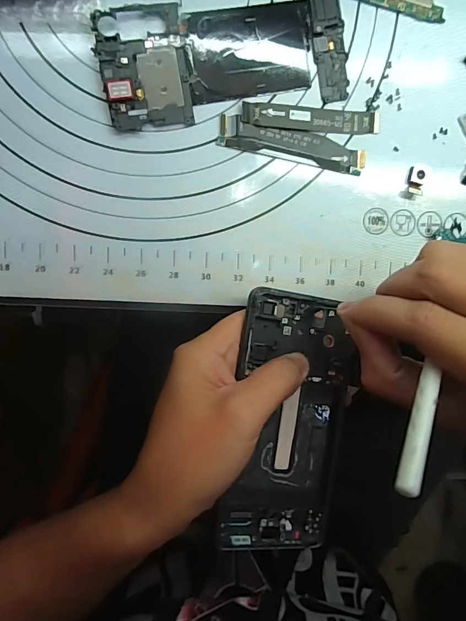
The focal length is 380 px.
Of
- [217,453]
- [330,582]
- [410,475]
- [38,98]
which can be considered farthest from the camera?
[330,582]

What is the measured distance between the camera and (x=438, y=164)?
0.797 feet

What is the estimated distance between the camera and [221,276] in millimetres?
240

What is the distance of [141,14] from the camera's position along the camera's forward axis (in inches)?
8.67

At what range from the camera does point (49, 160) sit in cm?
22.7

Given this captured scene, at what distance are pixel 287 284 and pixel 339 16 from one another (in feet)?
0.533

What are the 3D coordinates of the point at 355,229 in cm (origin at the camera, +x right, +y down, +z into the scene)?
(7.8, -5.2, 24.4)

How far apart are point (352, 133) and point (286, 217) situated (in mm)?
66

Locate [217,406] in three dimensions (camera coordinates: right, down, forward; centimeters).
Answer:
(-0.8, 4.8, 19.0)

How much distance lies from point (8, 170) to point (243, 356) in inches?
6.91

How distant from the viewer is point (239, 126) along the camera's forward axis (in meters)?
0.230

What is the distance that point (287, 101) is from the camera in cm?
23.3

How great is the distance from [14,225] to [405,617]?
52.23 inches

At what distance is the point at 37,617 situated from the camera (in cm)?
22.5

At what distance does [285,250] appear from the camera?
242mm

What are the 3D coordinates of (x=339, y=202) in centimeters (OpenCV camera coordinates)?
(6.7, -6.8, 24.2)

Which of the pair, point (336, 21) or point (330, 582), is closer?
point (336, 21)

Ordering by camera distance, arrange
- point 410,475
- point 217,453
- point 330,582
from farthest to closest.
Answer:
point 330,582 > point 217,453 > point 410,475

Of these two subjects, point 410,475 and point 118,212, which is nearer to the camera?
point 410,475

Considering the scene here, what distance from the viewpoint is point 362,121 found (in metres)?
0.237

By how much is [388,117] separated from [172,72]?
0.440 ft

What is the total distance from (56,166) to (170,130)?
71 mm

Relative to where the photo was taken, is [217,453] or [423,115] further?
[423,115]
